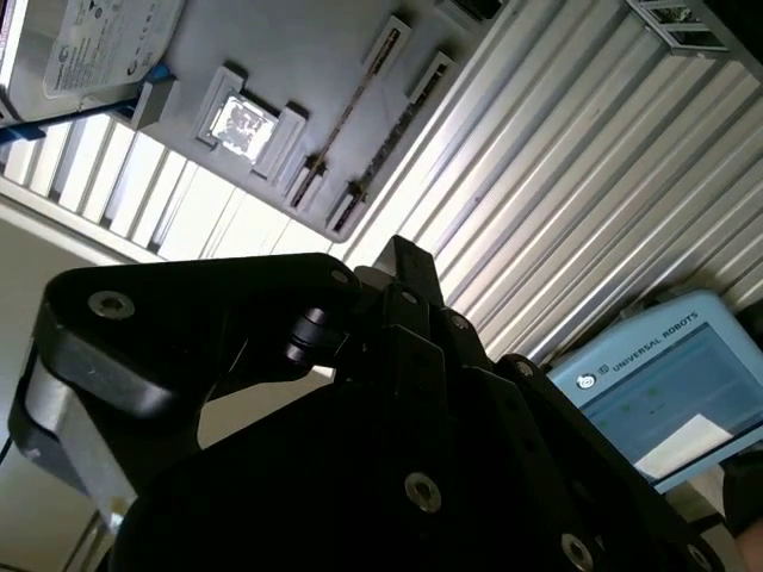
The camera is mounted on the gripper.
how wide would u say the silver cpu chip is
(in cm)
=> About 3.7 centimetres.
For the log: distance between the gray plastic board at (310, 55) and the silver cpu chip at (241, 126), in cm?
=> About 6.7 centimetres.
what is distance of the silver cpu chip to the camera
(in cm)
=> About 32.1 centimetres.
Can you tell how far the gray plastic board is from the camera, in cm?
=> About 31.2 centimetres.
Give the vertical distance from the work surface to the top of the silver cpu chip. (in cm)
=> About 1.9 centimetres.
